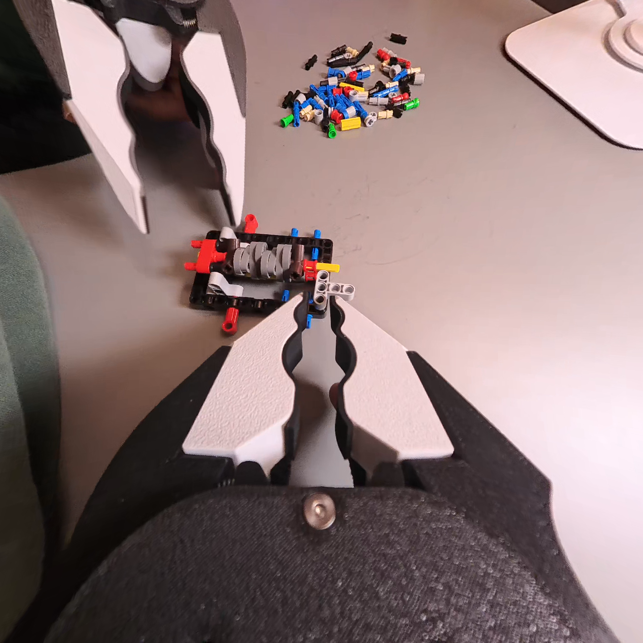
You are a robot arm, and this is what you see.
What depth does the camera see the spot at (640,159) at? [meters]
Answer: The spot at (640,159) is at a depth of 0.207 meters.
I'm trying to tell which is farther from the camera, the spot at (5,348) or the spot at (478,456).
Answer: Of the spot at (5,348) and the spot at (478,456), the one farther from the camera is the spot at (5,348).
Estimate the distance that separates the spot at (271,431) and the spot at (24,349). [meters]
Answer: Straight-line distance, the spot at (271,431) to the spot at (24,349): 0.207 meters.
